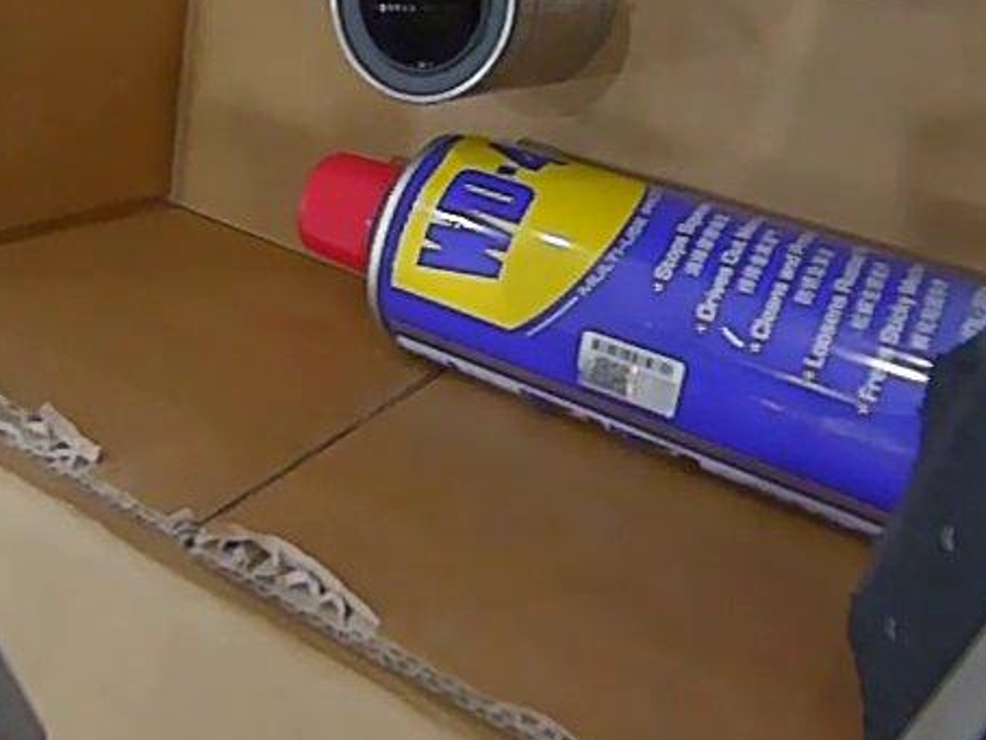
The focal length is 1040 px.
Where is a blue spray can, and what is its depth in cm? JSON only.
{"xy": [750, 346], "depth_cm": 23.7}
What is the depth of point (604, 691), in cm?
18.9
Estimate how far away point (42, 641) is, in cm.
22.8
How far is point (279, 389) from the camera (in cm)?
27.5
